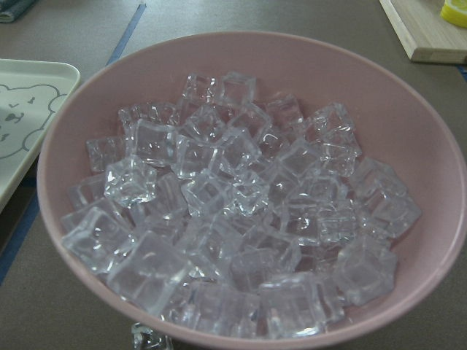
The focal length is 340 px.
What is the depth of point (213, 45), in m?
0.23
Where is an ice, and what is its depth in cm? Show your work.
Pixel: (130, 179)
Endpoints: (129, 207), (132, 155)
Span in the image = √((132 − 129)² + (207 − 155)²) = 52 px
Physical span ≈ 2.6 cm
Depth = focal length × physical span / span in the image = 340 × 2.6 / 52 = 17.0 cm
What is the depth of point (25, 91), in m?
0.34
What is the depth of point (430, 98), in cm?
35.0
